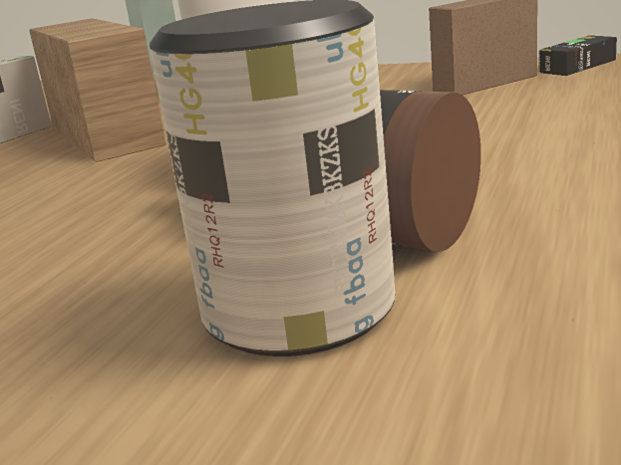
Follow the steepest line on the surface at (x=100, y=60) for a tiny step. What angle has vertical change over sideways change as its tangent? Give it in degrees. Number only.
90
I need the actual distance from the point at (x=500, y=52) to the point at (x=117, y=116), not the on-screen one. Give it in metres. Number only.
0.289
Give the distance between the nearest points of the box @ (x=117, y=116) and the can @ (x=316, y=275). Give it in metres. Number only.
0.242
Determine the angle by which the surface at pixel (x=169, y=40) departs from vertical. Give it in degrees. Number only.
46
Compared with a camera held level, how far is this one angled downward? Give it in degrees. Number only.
22
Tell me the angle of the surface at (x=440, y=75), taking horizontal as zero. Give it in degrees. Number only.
90
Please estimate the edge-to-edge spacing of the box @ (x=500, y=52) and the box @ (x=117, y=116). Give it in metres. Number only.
0.210
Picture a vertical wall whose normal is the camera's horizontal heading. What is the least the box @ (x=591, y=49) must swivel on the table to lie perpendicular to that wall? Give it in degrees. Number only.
57
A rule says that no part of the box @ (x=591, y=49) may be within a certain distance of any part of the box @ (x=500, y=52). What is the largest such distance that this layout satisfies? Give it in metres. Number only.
0.008
